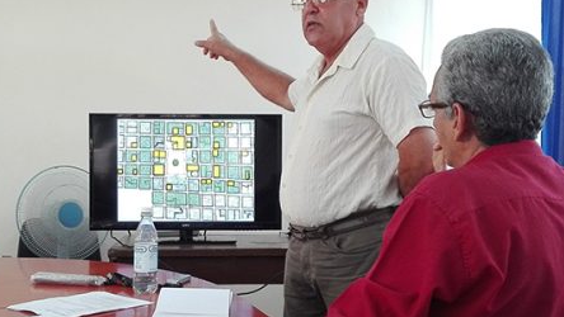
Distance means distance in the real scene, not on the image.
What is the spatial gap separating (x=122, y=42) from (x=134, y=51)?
83 mm

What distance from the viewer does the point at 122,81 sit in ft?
13.5

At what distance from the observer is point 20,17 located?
12.9 ft

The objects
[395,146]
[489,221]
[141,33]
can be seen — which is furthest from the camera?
[141,33]

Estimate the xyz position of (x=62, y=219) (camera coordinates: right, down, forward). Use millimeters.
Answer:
(-1120, 314, 3509)

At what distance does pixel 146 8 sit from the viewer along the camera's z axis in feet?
13.6

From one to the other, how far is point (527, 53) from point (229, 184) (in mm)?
2407

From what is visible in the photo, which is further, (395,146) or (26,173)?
(26,173)

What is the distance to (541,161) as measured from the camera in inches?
51.5

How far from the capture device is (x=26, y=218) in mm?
3514

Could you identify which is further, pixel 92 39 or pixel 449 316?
pixel 92 39

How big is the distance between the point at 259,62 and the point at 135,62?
4.95 feet

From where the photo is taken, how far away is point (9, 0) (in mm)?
3910

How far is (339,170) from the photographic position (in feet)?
7.25

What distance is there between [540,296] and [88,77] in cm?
332

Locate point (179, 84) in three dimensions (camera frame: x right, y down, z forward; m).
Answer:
(-0.61, -0.45, 4.20)

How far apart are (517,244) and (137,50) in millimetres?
3291

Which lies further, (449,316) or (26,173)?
(26,173)

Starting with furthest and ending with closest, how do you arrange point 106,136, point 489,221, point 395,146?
point 106,136 > point 395,146 > point 489,221

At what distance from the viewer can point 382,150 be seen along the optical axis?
2.23 meters

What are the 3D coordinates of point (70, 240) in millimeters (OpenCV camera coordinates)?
(-1076, 416, 3491)

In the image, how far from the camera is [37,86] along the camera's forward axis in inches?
156

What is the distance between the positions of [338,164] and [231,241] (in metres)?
1.50
